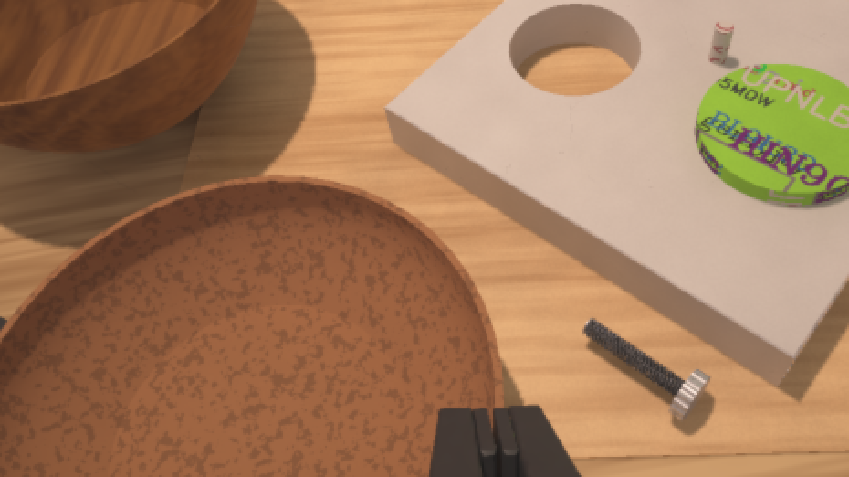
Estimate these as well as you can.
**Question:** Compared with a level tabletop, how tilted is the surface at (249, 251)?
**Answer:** Approximately 42°

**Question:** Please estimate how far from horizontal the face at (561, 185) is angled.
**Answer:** Approximately 0°

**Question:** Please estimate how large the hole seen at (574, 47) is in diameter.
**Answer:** Approximately 1.8 inches

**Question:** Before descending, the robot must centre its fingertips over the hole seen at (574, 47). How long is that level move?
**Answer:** Approximately 6.7 inches

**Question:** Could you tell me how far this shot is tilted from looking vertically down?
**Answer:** Approximately 34°

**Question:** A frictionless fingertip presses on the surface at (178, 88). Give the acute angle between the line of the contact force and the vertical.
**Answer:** Approximately 70°

